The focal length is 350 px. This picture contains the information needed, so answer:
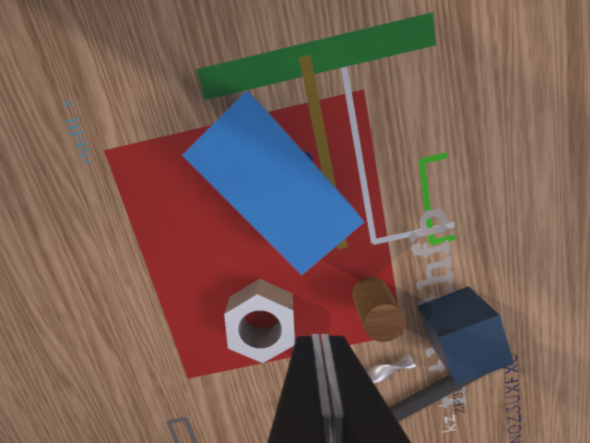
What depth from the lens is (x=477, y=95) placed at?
0.188 meters

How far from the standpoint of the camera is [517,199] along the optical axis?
204mm

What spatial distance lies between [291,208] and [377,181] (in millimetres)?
61

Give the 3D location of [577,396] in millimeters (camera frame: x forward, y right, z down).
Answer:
(244, 195, 120)

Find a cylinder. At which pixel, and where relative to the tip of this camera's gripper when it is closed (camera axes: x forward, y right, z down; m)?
[378, 309], offset (0.065, 0.035, 0.004)

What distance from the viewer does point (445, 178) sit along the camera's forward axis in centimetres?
20.0

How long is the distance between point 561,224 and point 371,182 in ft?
0.387

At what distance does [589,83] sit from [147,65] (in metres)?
0.232

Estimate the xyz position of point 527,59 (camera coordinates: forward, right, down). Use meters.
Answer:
(0.183, 0.121, -0.084)

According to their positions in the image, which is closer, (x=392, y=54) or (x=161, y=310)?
(x=392, y=54)

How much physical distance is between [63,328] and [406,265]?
215 millimetres

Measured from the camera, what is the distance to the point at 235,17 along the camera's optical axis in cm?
17.5

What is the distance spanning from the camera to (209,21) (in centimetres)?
17.5

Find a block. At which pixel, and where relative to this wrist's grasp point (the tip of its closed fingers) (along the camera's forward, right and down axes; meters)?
[273, 184], offset (0.044, -0.018, -0.058)

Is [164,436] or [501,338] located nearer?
[501,338]

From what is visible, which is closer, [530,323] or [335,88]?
[335,88]

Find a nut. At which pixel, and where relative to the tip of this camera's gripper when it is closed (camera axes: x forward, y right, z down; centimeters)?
[253,336], offset (9.5, -3.3, 2.8)

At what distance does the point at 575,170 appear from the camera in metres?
0.200

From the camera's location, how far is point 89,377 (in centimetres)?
23.0

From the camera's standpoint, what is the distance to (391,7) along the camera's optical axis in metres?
0.175
